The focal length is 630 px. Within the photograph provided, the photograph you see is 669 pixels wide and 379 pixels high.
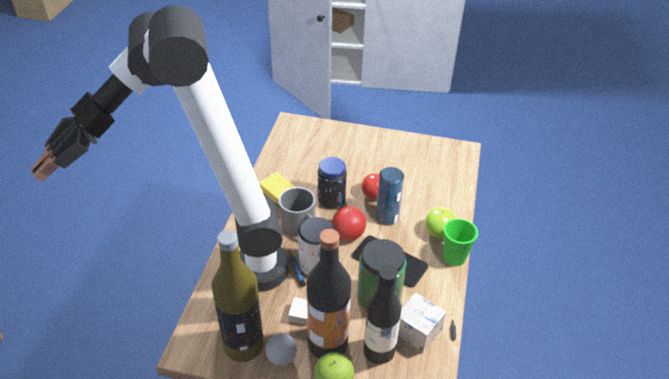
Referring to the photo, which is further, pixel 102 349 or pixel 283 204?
pixel 102 349

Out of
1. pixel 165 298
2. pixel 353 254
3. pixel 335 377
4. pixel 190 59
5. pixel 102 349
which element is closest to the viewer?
pixel 190 59

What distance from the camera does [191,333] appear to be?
1205 mm

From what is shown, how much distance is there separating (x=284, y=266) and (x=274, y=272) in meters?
0.024

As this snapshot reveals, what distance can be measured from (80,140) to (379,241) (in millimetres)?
557

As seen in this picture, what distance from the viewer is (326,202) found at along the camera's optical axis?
1.430 m

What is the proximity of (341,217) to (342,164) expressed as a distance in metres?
0.125

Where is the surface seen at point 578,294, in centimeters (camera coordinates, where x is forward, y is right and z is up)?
(213.0, 82.0, -35.4)

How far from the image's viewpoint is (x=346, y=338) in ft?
3.791

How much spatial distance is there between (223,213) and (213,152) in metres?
1.363

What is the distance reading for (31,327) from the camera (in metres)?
2.005

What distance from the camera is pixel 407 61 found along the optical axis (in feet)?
9.356

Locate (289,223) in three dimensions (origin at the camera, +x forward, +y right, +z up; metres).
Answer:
(1.360, -0.096, -0.074)

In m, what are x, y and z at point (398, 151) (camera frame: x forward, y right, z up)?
(1.598, 0.162, 0.096)

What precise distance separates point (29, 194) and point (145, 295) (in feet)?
2.351

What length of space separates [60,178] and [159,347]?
36.40 inches

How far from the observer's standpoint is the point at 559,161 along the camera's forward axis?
2618 millimetres

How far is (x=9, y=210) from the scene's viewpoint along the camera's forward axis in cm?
236.8

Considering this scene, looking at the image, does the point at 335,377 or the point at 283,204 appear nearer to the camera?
the point at 335,377

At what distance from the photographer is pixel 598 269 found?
221.0 cm

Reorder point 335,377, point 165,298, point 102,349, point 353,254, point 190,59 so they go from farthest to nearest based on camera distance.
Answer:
point 165,298, point 102,349, point 353,254, point 335,377, point 190,59

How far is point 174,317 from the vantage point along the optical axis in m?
2.039

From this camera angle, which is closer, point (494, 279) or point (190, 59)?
point (190, 59)
